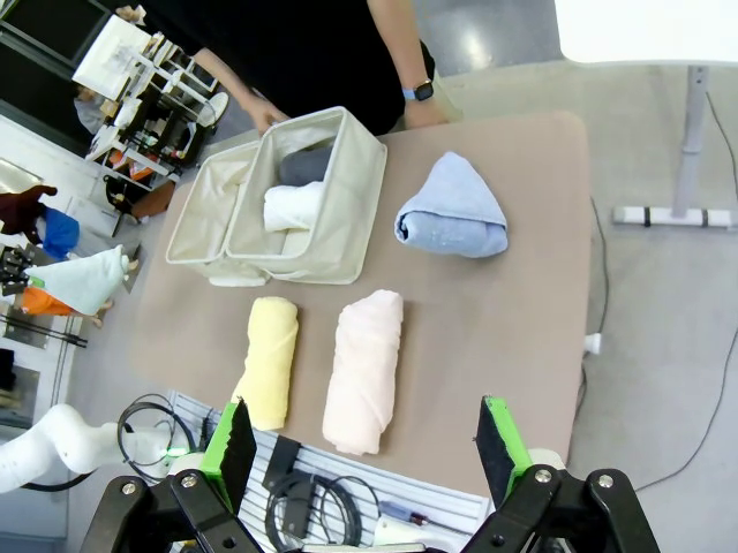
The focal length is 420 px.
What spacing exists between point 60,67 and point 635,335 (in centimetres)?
514.2

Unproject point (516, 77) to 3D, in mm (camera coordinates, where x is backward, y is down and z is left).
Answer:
(-1750, -983, -694)

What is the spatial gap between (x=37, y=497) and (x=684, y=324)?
5115 mm

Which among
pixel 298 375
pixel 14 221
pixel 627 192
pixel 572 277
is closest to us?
pixel 572 277

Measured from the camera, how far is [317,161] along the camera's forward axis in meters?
0.76

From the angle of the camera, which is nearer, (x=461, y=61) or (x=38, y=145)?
(x=461, y=61)

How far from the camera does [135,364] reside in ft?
3.52

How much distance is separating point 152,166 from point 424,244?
3150 millimetres

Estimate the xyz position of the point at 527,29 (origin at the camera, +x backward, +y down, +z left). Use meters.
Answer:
(-1.832, -1.354, -0.836)

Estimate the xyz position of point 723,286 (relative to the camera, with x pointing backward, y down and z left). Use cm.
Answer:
(-105.2, 0.7, -119.0)

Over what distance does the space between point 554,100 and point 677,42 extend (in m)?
1.18

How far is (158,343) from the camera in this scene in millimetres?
1029

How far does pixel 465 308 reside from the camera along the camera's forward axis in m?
0.60

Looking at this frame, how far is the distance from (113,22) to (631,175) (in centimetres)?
379.3

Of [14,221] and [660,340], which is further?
[14,221]

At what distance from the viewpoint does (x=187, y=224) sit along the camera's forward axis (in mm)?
901

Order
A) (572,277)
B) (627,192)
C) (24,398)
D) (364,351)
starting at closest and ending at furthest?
1. (572,277)
2. (364,351)
3. (627,192)
4. (24,398)

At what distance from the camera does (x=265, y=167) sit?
0.80 m

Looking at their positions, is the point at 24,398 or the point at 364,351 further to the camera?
the point at 24,398

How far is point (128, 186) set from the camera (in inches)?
135.68

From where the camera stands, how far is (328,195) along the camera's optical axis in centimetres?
63.1

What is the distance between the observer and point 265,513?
822 mm

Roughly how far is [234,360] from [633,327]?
1.22 metres
